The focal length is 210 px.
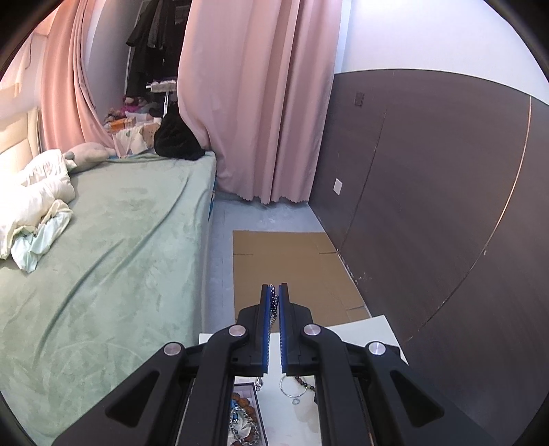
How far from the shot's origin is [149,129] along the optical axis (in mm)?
1300

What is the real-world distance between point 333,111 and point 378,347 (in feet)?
5.553

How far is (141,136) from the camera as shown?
4.258 ft

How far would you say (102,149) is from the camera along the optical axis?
111.2 centimetres

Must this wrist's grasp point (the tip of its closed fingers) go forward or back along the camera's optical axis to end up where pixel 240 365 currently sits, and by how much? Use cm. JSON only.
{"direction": "back", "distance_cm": 6.6}

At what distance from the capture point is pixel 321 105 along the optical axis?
4.449 feet

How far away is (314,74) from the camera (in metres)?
1.187

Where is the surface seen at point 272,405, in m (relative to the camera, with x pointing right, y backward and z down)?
(-0.004, -0.287, 0.303)

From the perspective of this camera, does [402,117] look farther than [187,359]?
Yes

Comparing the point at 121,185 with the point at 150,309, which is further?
the point at 121,185

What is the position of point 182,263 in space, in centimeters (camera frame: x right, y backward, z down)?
(-25.8, -54.5, 7.9)

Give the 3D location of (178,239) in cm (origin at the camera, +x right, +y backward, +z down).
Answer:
(-30.4, -62.2, 1.4)

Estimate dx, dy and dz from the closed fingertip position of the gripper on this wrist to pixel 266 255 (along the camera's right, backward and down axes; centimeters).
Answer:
(-5.1, -116.6, 9.3)

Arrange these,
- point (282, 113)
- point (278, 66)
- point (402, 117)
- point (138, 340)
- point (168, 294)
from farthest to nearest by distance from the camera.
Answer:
point (282, 113)
point (278, 66)
point (402, 117)
point (168, 294)
point (138, 340)

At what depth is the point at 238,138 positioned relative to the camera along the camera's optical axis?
1.449 m

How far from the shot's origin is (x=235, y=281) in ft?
3.601

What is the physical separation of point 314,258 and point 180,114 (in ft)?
4.283

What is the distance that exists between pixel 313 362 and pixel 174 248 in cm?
60.7

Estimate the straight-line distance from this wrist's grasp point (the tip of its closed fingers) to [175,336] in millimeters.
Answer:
361

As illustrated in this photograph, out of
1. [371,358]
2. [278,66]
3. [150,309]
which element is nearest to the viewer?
[371,358]

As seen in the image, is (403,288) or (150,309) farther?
(403,288)

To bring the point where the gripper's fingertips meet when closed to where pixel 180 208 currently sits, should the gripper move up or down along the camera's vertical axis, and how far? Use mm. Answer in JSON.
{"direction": "up", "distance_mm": 137}

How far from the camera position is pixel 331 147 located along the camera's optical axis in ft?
4.759

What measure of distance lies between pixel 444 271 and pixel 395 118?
0.733m

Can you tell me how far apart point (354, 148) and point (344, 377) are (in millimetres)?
1347

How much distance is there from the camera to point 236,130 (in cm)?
142.1

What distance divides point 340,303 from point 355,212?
21.43 inches
